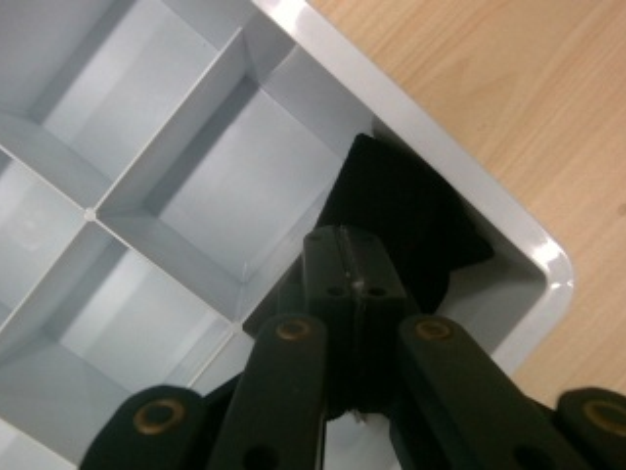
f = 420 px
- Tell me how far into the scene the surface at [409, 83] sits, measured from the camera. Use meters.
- Approximately 0.192 m.
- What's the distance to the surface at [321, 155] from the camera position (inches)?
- Approximately 7.5 in.
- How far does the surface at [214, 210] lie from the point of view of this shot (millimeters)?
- Approximately 187 mm.
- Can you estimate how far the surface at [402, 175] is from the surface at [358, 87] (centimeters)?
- Approximately 2.5 cm.
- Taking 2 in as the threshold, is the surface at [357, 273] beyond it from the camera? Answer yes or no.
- Yes.
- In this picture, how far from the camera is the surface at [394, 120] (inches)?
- Approximately 4.4 in.
